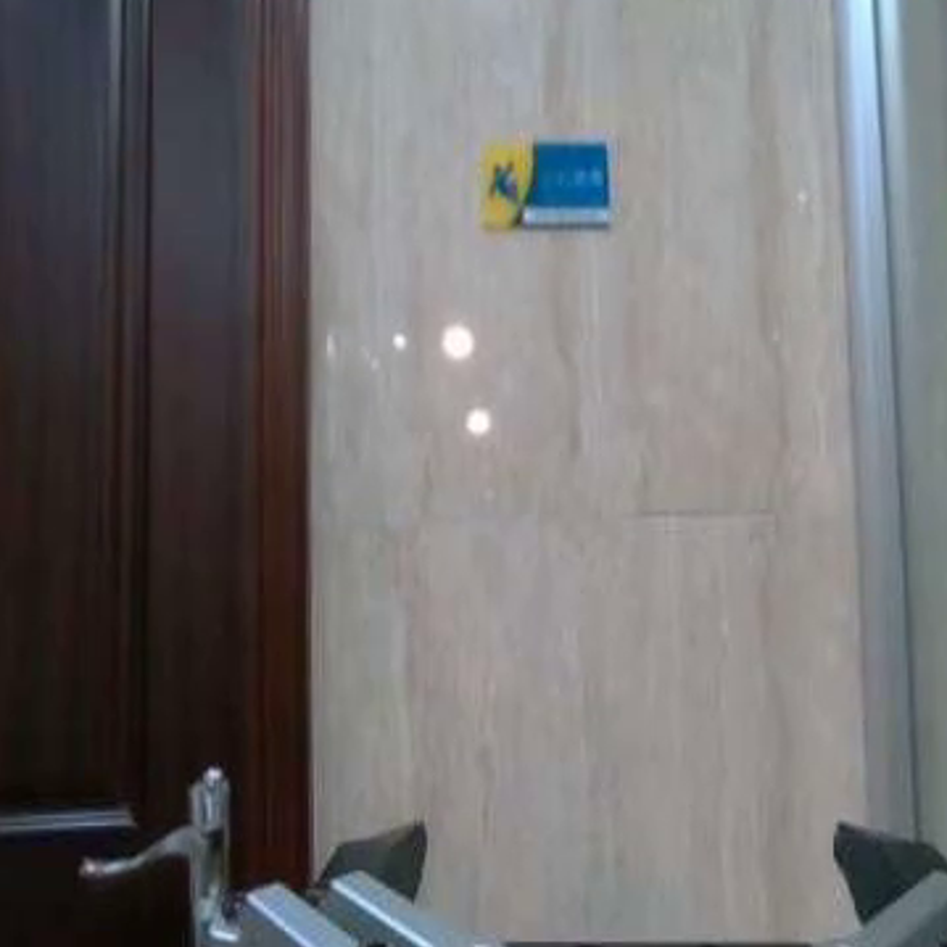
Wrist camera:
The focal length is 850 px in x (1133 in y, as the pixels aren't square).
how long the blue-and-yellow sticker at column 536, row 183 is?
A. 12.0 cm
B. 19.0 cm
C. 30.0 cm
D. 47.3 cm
A
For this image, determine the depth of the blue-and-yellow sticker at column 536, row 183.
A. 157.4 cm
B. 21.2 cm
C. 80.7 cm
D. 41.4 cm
C
